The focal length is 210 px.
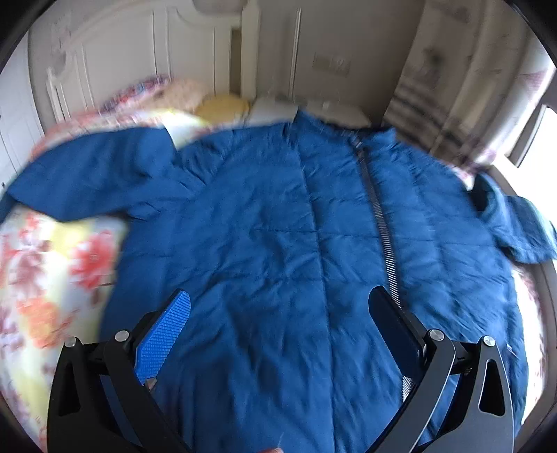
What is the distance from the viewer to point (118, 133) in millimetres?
226

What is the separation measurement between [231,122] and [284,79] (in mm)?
381

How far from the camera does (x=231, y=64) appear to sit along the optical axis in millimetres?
741

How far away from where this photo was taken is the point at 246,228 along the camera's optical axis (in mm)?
198

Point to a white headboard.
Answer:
(115, 56)

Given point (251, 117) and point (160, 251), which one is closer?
point (160, 251)

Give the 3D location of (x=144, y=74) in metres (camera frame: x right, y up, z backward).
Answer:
(-0.678, 0.781, -0.706)

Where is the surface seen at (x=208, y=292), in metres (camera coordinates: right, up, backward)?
(-0.055, -0.047, -0.153)

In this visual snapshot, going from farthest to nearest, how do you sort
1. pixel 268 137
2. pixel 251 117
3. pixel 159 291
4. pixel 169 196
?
1. pixel 251 117
2. pixel 268 137
3. pixel 169 196
4. pixel 159 291

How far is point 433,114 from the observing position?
56.0cm

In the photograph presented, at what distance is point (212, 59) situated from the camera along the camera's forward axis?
2.326 ft

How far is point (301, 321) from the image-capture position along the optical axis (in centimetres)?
14.3

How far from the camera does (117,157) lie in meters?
0.209

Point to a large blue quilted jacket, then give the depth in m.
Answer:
(278, 227), 0.201 m

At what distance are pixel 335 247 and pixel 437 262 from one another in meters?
0.117

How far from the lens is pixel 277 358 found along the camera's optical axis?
4.91 inches

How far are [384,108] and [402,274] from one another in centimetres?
106.2

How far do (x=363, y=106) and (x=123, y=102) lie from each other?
1077mm

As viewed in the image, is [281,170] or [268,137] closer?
[281,170]
